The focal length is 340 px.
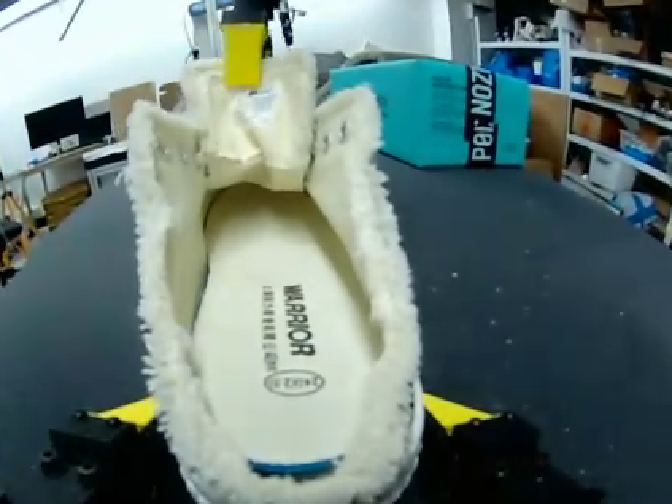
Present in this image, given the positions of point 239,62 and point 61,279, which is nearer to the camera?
point 239,62

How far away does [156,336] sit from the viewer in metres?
0.077

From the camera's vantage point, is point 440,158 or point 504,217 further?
point 440,158

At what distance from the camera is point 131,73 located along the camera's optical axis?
2405mm

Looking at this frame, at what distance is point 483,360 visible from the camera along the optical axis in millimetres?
132

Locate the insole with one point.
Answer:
[274, 328]

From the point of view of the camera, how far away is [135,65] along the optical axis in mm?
2392

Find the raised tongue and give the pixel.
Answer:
(242, 129)

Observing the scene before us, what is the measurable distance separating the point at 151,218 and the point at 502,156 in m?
0.508

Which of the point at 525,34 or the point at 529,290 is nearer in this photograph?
the point at 529,290

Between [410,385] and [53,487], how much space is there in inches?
3.43

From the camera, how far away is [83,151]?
2043mm

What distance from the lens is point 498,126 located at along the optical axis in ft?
1.423

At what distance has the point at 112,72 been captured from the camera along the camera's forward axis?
232.3 centimetres

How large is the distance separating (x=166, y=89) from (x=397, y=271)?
1932 mm

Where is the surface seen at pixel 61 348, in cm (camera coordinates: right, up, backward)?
(-15.0, -5.2, -13.1)

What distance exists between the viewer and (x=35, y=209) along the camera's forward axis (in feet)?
8.003

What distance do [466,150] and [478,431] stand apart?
435mm

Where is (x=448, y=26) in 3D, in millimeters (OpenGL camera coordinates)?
(1350, 2525, -2972)
